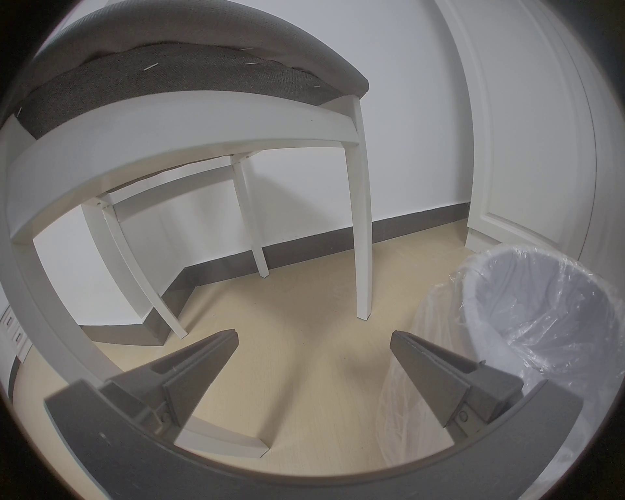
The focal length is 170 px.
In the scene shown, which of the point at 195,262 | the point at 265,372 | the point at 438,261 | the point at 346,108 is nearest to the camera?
the point at 346,108

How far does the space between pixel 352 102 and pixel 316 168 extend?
0.345 metres

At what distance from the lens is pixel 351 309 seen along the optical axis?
15.69 inches

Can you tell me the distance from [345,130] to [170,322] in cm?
55.8

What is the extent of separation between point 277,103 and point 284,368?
39.2 cm

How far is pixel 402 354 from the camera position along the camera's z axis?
74mm

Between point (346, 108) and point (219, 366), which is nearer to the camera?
point (219, 366)

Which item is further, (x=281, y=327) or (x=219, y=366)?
(x=281, y=327)

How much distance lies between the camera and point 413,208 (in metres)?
0.638

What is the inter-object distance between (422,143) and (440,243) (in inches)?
15.99

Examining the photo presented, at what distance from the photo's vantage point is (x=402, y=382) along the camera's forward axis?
0.723 ft

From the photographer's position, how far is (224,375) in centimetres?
27.8

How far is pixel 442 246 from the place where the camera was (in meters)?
0.552

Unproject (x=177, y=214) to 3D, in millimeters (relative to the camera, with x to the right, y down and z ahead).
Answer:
(-465, -122, 475)

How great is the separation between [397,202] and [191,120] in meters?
0.693

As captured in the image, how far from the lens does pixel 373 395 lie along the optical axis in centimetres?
21.6

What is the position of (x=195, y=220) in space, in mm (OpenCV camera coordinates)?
(-398, -101, 499)

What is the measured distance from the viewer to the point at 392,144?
1.674 feet

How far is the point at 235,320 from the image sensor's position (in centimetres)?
41.9

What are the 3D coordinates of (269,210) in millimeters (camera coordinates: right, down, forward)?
(-144, -132, 541)

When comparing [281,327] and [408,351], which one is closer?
[408,351]

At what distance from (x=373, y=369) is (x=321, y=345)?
11.7 cm

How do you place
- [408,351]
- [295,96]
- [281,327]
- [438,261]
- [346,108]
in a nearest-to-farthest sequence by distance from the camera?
[408,351] < [295,96] < [346,108] < [281,327] < [438,261]
